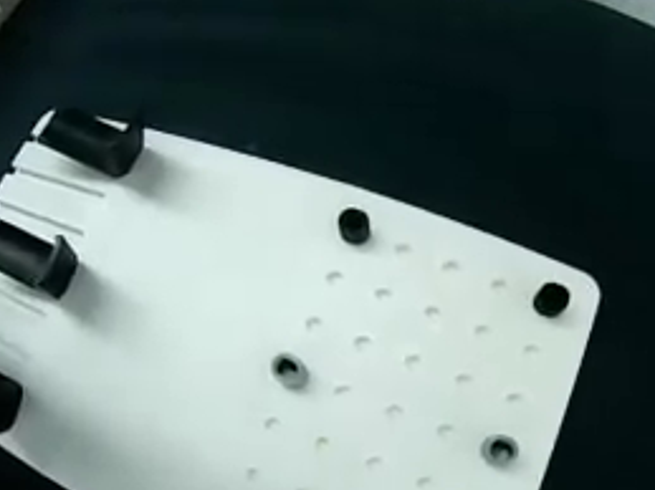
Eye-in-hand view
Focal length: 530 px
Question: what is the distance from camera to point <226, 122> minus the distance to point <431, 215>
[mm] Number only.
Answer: 44

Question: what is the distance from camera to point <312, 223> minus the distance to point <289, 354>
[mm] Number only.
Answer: 32

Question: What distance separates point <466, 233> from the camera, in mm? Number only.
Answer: 208

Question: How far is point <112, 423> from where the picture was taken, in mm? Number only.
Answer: 197

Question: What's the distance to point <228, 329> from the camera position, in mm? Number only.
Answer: 205

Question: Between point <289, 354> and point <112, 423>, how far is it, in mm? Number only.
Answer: 82

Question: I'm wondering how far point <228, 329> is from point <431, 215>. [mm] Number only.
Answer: 91

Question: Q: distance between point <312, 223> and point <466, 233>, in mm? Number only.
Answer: 62

